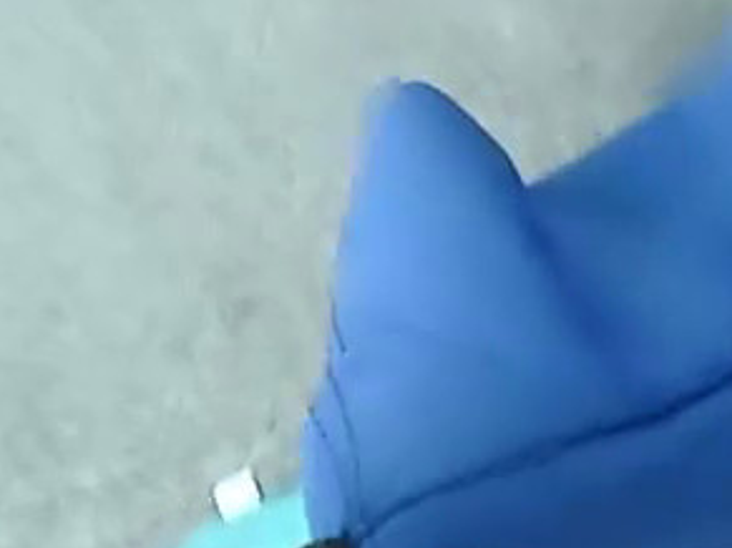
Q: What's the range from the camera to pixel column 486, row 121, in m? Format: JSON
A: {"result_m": 0.297}
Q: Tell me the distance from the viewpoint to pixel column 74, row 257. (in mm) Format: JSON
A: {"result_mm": 322}
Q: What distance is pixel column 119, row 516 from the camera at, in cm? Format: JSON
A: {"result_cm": 30.5}
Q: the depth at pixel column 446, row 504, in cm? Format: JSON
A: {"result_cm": 14.0}
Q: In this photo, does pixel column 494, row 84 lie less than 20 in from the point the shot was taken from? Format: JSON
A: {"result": true}
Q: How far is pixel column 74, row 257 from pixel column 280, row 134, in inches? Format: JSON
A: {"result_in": 2.7}
